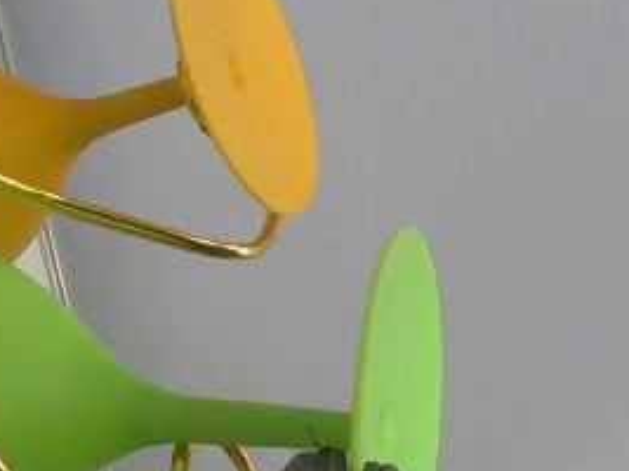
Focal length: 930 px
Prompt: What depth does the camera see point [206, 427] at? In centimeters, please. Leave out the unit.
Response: 16.1

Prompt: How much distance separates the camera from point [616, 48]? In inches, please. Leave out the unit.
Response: 25.5

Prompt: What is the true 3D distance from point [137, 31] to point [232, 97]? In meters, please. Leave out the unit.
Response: 0.547

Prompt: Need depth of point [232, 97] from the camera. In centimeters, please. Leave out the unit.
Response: 23.1

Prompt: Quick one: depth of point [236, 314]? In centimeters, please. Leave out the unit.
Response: 74.0

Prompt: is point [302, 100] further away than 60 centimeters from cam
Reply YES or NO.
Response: NO.

